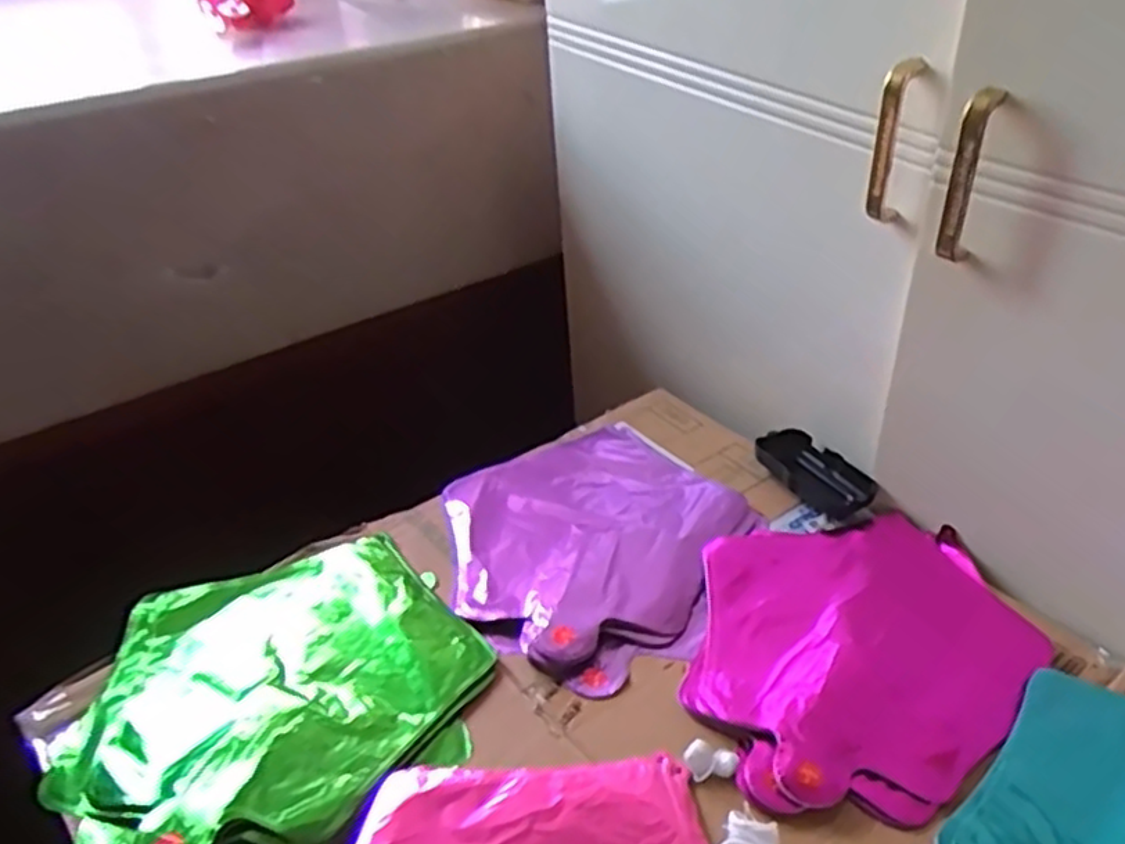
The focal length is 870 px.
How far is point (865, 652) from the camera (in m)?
0.58
